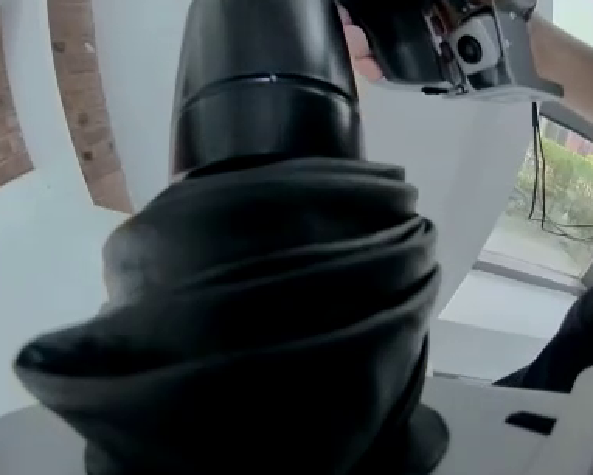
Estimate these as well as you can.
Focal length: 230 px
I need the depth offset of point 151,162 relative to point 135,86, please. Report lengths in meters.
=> Around 0.15 metres
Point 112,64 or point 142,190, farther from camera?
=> Point 142,190
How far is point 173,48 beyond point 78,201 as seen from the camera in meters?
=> Around 0.12 metres
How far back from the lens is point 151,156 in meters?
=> Around 0.67 metres
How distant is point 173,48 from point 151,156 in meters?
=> Around 0.35 metres
